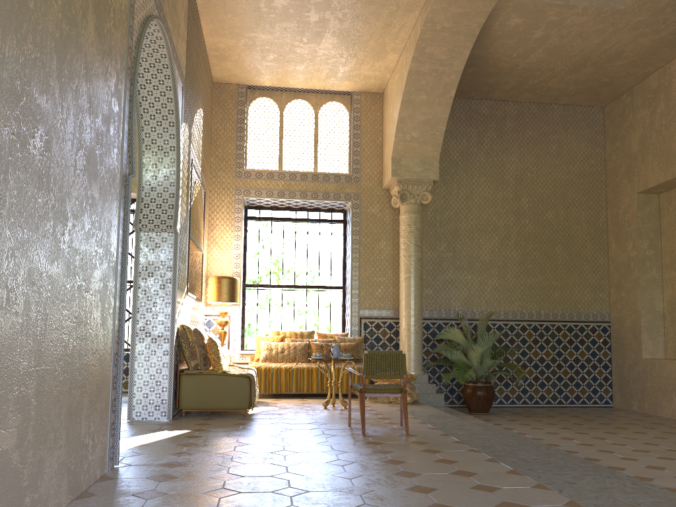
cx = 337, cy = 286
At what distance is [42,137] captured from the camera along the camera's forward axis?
4.00 m

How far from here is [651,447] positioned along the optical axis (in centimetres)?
976

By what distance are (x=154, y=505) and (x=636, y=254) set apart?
13855mm

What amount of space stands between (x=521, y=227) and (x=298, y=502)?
12666mm

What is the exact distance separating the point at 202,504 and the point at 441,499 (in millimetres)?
2011

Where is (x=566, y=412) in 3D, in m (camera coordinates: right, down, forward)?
(5.67, 3.14, 14.53)

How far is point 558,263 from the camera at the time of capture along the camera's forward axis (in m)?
15.9

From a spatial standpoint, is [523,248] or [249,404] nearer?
[249,404]

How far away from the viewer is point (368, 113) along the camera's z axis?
51.3ft

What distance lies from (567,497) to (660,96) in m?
12.4

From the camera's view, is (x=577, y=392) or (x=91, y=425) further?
(x=577, y=392)

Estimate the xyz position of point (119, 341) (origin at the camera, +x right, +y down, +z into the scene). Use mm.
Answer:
(-2318, 588, 6191)

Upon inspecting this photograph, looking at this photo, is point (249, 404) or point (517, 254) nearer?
point (249, 404)

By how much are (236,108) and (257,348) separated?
20.5 ft

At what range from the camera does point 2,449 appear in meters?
3.50

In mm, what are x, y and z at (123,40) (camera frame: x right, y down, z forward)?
(-2233, -2560, 6094)

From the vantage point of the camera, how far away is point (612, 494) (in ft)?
17.2

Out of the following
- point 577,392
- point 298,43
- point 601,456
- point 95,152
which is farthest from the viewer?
point 577,392

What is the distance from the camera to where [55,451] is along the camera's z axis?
439 cm

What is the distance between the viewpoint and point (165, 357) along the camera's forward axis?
961 centimetres

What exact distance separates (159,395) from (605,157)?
13.5 metres

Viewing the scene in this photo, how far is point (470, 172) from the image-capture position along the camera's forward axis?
15827mm

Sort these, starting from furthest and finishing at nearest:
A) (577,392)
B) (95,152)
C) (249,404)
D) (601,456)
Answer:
(577,392) > (249,404) > (601,456) > (95,152)
